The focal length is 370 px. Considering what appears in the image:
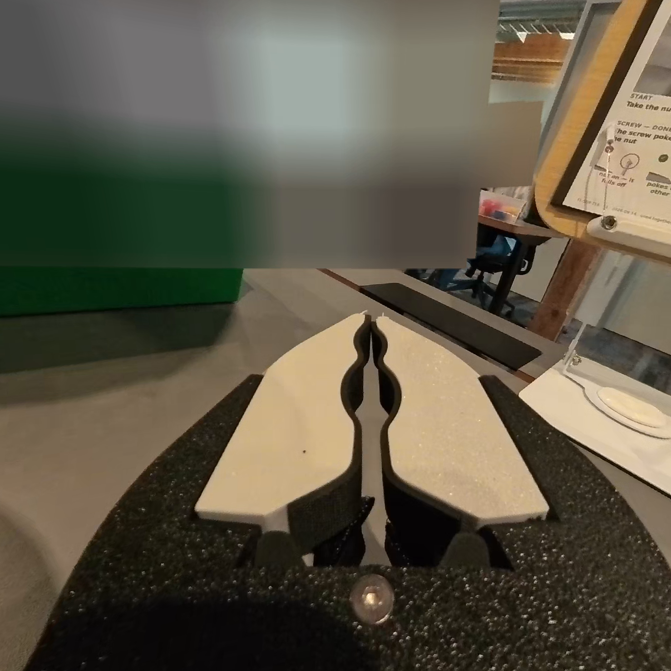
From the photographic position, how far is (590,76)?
32.2 cm

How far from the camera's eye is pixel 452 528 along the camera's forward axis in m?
0.062

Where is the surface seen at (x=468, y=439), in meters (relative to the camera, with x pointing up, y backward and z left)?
(-0.022, -0.073, -0.029)

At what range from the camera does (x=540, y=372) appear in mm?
395

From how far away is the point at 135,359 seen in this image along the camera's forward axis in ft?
0.927

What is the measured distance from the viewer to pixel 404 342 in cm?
10.7

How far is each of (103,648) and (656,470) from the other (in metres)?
0.361

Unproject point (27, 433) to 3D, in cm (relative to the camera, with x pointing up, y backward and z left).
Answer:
(-5.2, -20.8, 15.7)

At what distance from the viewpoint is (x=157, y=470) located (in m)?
0.073

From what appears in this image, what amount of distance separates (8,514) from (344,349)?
0.168m

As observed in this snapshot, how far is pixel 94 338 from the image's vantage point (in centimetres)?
29.9

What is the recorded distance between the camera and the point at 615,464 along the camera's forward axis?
0.868 ft

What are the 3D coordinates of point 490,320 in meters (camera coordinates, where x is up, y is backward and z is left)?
(0.023, -0.534, -0.240)

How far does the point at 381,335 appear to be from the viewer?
11.3 centimetres

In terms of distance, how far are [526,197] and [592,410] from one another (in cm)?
180.9

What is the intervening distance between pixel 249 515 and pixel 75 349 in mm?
276
